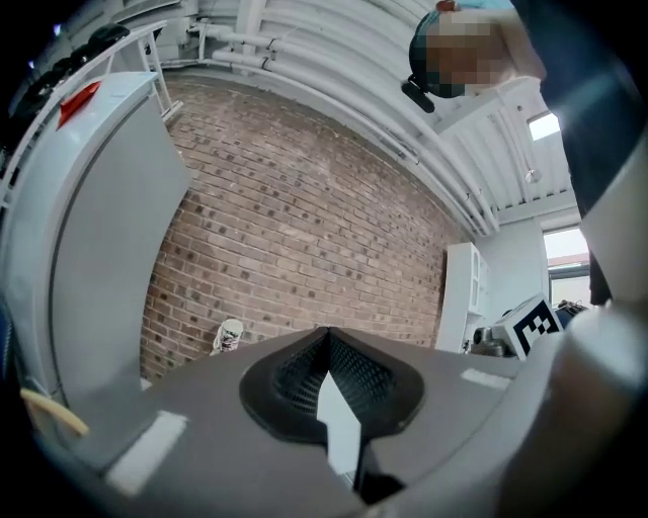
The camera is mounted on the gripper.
Measured from the camera, point (405, 188) is 1253 millimeters away.
From where the picture was taken, point (433, 260) is about 1301 millimeters away.
Given point (231, 180) and point (372, 250), the farther one from the lens is point (372, 250).
Point (421, 229) appears at a camera distance of 1269 millimeters.
Seen from the camera, point (402, 295) lies at a depth of 1077 millimeters.
